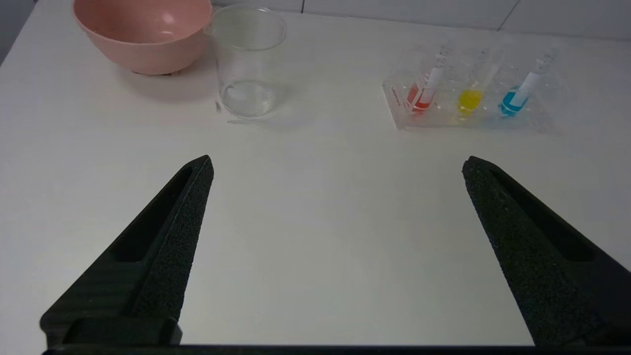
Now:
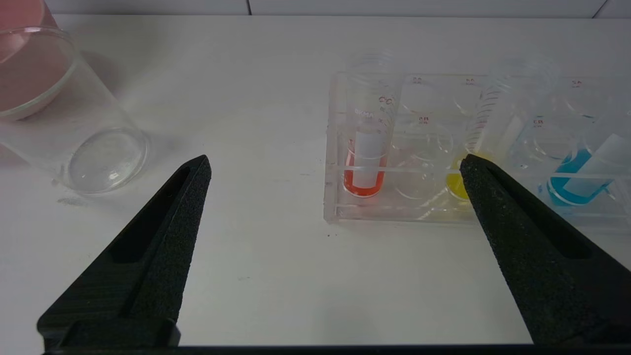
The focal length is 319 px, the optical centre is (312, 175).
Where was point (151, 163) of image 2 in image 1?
[277, 102]
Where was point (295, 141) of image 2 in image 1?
[362, 89]
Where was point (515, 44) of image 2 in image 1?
[465, 38]
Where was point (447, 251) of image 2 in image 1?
[460, 140]
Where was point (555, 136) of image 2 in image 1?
[495, 87]
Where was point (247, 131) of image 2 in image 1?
[332, 83]
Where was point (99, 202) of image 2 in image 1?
[253, 125]
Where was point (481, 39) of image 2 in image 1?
[447, 34]
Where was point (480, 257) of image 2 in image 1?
[476, 142]
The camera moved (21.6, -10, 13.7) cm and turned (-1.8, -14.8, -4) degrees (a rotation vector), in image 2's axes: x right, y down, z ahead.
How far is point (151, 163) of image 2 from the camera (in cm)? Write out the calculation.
In image 1: (277, 102)
Lens distortion: small
With the camera's turn undone = (277, 102) rotated by (1.8, 14.8, 4) degrees = (366, 91)
Shift in x = 366 − 151 = 215 px
Pixels from centre = 366 − 312 = 54 px
Depth = (focal length × move right − pixels from centre × move ahead) ÷ shift = (319 × 21.6 − 54 × 13.7) ÷ 215 = (6890.4 − 739.8) ÷ 215 = 6150.6 ÷ 215 = 28.6 cm
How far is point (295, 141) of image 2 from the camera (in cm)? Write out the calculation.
In image 1: (362, 89)
Lens distortion: small
With the camera's turn undone = (362, 89) rotated by (1.8, 14.8, 4) degrees = (460, 78)
Shift in x = 460 − 295 = 165 px
Pixels from centre = 460 − 312 = 148 px
Depth = (focal length × move right − pixels from centre × move ahead) ÷ shift = (319 × 21.6 − 148 × 13.7) ÷ 165 = (6890.4 − 2027.6) ÷ 165 = 4862.8 ÷ 165 = 29.5 cm
